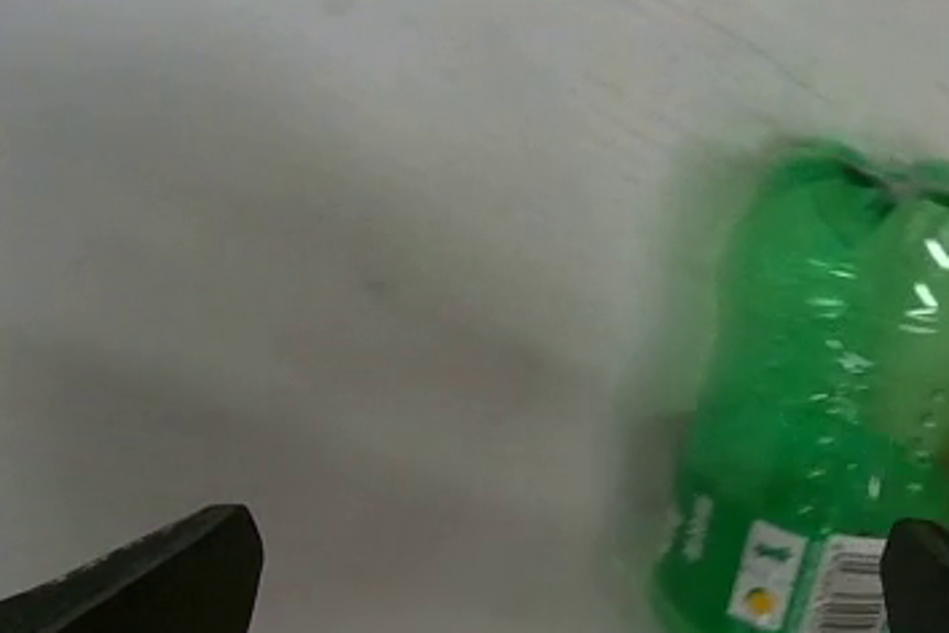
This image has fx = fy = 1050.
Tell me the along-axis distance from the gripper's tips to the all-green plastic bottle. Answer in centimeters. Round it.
5 centimeters ahead.
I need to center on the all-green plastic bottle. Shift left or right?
Going by the photo, right.
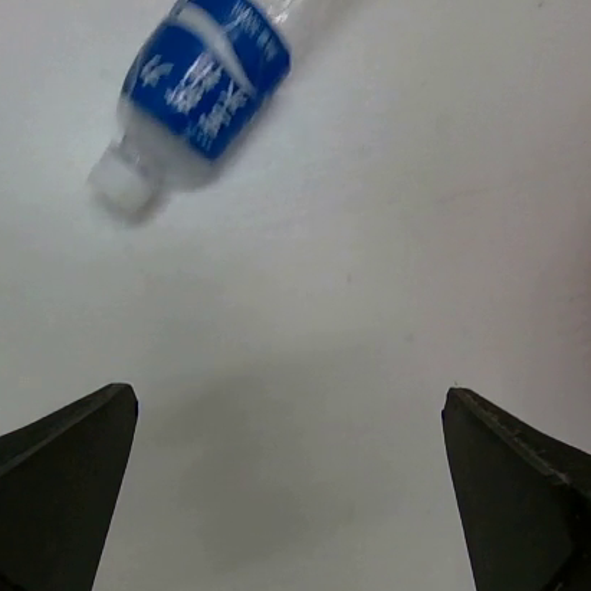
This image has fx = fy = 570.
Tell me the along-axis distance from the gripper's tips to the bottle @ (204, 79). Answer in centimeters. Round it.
18 centimeters ahead.
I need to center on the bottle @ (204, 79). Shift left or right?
Going by the photo, left.
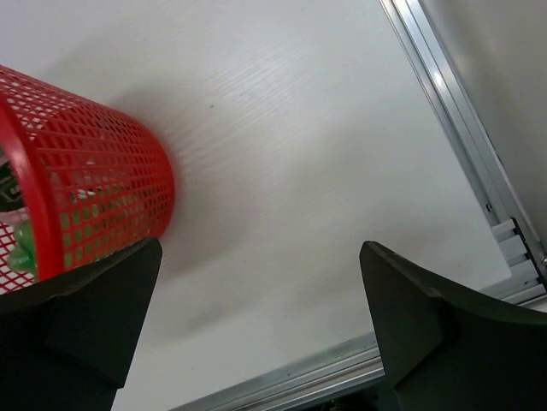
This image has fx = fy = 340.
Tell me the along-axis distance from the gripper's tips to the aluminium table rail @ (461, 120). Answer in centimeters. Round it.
20 centimeters ahead.
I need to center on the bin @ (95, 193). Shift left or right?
Going by the photo, left.
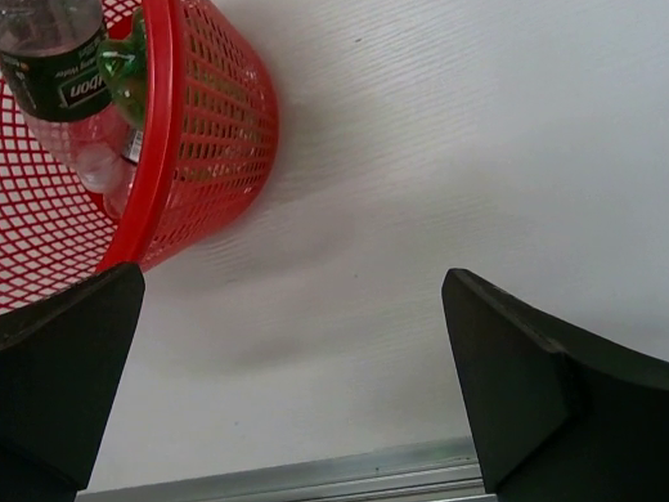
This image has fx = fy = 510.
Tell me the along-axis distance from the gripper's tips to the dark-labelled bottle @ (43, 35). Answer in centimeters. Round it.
16 centimeters ahead.
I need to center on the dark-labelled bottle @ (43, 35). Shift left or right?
Going by the photo, left.
